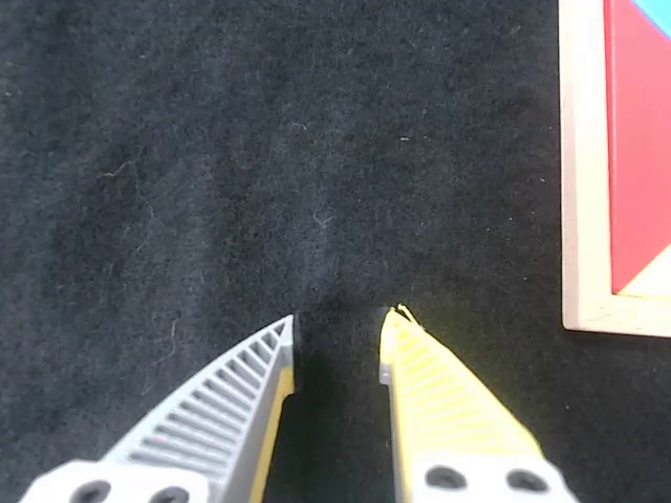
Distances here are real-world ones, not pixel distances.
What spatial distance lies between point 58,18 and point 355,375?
0.139 m

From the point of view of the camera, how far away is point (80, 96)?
0.466ft

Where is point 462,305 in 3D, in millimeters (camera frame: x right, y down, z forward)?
(41, 17, 140)

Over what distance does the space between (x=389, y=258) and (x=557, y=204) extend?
0.054 metres

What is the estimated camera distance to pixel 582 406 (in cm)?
13.7

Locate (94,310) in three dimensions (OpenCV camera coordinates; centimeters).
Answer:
(-6.4, 1.8, 13.3)

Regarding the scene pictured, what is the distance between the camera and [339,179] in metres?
0.143

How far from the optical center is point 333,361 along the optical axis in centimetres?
13.5

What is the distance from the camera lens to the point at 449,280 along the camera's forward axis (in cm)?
14.0

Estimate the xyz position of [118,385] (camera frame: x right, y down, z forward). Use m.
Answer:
(-0.056, 0.038, 0.131)

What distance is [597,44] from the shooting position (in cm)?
14.6

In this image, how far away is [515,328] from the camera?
14.0cm

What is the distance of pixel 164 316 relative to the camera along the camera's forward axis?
0.134 metres

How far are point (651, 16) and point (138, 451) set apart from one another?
18.3 cm

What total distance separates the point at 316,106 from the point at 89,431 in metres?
0.112

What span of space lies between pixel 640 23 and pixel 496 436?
0.455ft

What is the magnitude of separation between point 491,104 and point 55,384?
150 mm

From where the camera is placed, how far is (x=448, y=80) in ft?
0.486
